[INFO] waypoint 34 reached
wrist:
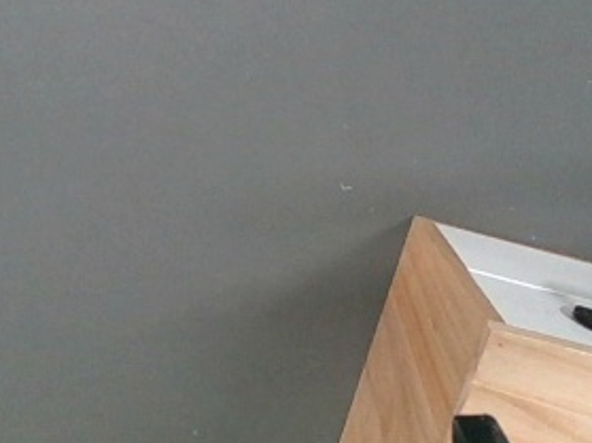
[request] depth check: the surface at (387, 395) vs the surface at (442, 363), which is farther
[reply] That's the surface at (387, 395).
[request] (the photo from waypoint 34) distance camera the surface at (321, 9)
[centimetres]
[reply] The depth is 56.9 centimeters.
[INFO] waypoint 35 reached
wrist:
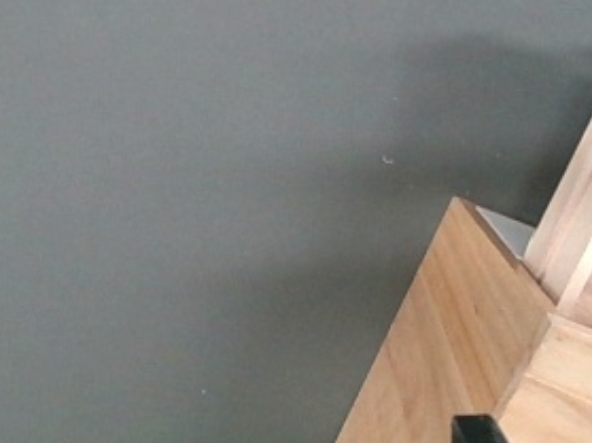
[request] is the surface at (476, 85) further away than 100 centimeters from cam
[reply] No
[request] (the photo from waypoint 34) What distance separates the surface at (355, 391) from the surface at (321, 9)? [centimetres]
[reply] I get 29.2 centimeters.
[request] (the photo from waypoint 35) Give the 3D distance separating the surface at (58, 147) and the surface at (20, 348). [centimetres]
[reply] Close to 16.2 centimeters.
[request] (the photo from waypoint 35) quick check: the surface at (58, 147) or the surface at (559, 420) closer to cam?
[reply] Closer: the surface at (559, 420)
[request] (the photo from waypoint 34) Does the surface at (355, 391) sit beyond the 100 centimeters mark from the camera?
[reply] No
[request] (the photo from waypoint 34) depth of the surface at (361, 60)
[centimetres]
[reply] Estimated at 58.0 centimeters.
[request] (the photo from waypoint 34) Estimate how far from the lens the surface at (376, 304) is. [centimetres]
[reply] Somewhere near 63.1 centimeters.
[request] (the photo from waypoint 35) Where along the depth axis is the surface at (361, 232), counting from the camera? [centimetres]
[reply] I'd estimate 60.4 centimeters.
